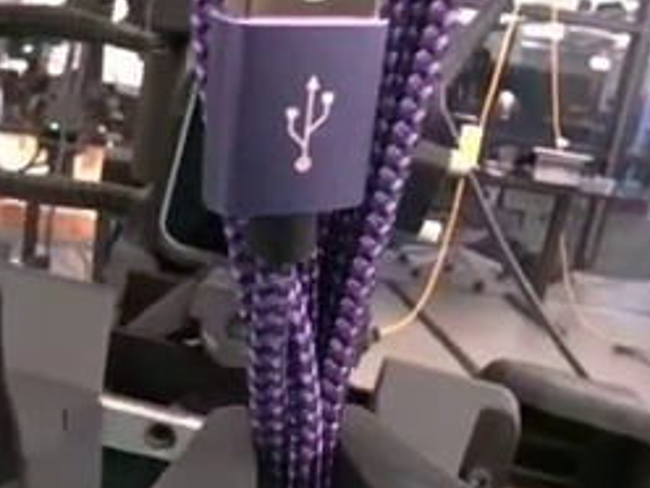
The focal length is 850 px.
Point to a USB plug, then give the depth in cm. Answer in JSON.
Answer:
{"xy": [300, 64], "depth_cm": 7.8}

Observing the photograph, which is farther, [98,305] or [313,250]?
[98,305]

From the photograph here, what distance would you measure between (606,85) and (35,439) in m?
5.204

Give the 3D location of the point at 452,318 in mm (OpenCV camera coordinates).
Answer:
(620, 379, 4325)

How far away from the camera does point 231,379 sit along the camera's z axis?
0.183 meters

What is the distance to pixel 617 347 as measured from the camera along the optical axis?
422.6 centimetres

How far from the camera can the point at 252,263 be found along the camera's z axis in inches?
3.39

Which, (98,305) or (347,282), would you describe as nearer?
(347,282)

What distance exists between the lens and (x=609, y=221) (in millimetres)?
5169

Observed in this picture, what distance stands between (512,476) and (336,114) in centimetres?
13.1

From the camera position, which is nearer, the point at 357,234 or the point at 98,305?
the point at 357,234

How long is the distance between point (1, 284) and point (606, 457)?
13.5 centimetres

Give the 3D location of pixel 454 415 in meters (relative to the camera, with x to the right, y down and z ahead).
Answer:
(0.025, 0.033, 0.166)

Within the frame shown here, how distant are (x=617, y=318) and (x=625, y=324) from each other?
0.054 m

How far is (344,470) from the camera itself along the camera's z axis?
3.38 inches

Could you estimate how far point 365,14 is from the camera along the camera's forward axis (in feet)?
0.260

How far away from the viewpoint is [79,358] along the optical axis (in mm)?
147

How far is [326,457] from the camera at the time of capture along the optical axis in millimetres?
90
